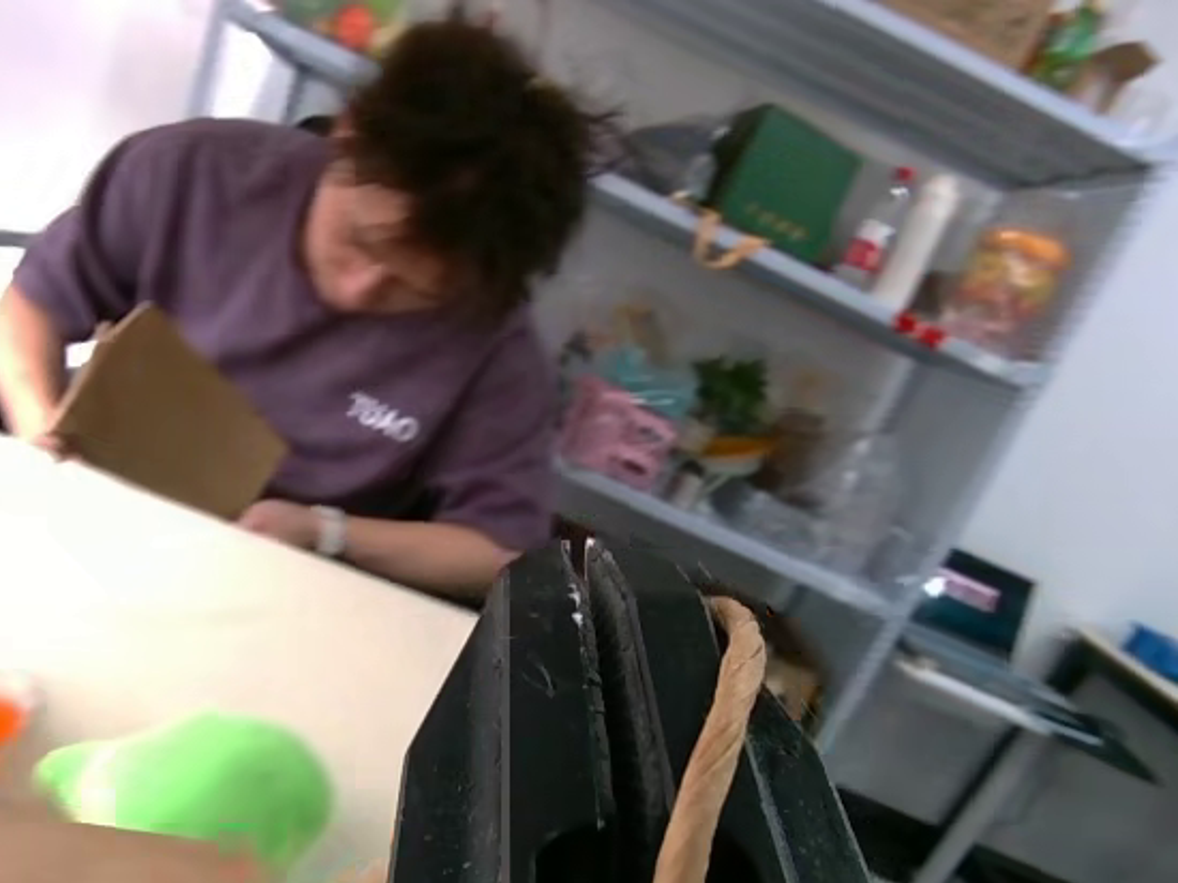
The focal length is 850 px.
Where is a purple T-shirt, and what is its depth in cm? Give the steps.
Pixel: (414, 416)
Edge pixels: (99, 168), (547, 504)
Size in the image = sqrt((547 - 99)^2 + (504 - 168)^2) = 560 px
Physical size ≈ 58.7 cm
Distance from the camera = focal length * physical size / size in the image = 850 * 58.7 / 560 = 89.1 cm
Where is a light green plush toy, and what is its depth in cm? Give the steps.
Pixel: (228, 781)
Edge pixels: (76, 745), (328, 814)
Size in the image = sqrt((328 - 76)^2 + (814 - 745)^2) = 261 px
Physical size ≈ 10.0 cm
Distance from the camera = focal length * physical size / size in the image = 850 * 10.0 / 261 = 32.6 cm
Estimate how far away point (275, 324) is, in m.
0.86
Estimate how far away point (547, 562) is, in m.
0.09
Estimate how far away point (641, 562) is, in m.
0.08
